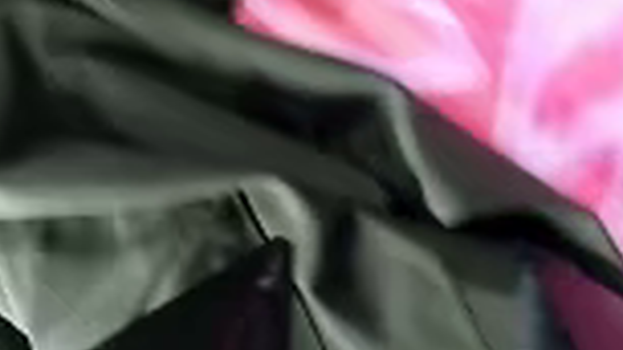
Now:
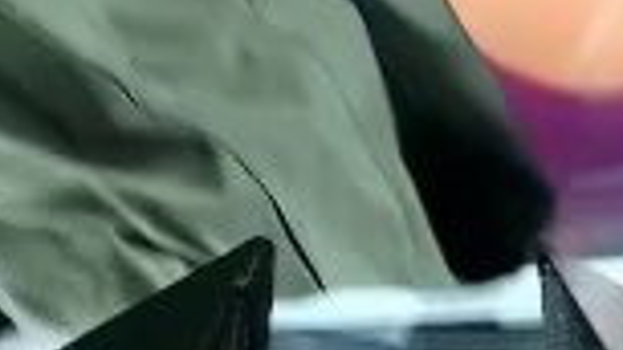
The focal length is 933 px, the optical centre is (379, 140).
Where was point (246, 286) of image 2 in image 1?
on the gripper
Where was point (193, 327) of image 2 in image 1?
on the gripper
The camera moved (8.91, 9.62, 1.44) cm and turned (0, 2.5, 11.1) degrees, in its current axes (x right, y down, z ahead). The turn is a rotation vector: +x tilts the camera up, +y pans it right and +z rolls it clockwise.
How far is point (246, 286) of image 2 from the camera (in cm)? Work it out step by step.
Same point in image 1: it moves with the camera, so can't triangulate
Estimated depth: about 14.4 cm
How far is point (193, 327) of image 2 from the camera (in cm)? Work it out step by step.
Same point in image 1: it moves with the camera, so can't triangulate
Estimated depth: about 12.5 cm
